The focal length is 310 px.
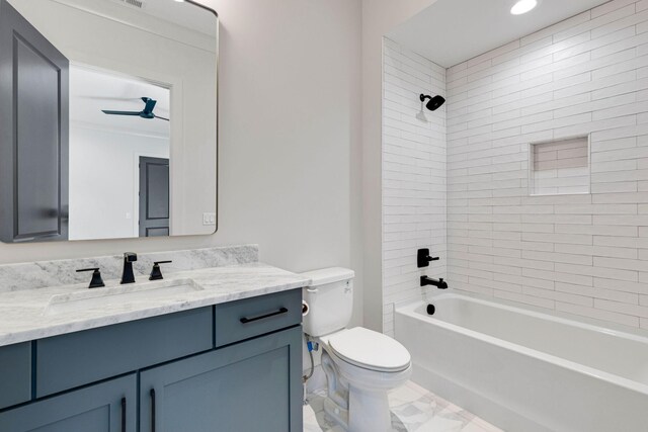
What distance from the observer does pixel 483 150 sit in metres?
2.44

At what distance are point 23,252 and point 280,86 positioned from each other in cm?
145

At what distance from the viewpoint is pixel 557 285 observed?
2062 mm

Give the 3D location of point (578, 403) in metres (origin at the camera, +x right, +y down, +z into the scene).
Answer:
(1.17, 0.86, 1.40)

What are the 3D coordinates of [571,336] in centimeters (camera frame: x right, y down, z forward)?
(156, 76, 193)

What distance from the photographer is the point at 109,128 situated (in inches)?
51.5

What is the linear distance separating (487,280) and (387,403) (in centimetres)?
137

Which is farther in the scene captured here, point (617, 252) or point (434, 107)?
point (434, 107)

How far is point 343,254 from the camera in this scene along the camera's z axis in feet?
7.18

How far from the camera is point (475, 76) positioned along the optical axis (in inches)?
98.4

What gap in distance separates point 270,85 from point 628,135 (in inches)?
82.5

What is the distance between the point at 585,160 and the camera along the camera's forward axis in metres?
1.97

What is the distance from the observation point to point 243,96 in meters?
1.71

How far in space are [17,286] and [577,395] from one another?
2.37 metres

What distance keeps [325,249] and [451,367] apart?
1074 mm

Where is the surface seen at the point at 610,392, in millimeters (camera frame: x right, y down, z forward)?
(1230, 758, 1319)

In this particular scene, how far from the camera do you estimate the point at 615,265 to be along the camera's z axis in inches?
72.0

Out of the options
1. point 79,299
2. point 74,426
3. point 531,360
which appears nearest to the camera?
point 74,426

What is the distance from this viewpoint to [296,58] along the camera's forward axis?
75.9 inches

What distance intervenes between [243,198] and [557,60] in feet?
7.38

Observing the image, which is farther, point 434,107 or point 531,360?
point 434,107

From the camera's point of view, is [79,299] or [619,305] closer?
[79,299]

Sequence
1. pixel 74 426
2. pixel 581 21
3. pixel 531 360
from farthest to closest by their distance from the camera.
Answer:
1. pixel 581 21
2. pixel 531 360
3. pixel 74 426
